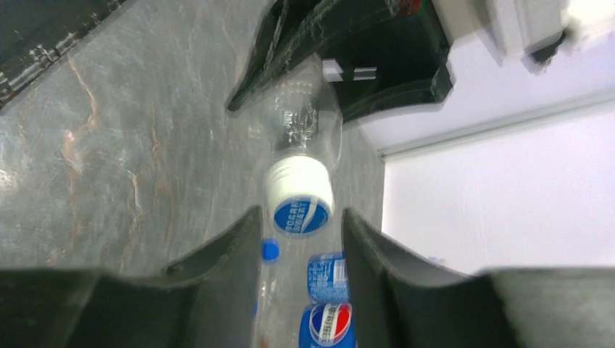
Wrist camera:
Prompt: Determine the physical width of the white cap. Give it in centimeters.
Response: 2.8 cm

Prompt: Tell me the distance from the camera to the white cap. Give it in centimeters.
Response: 13.0 cm

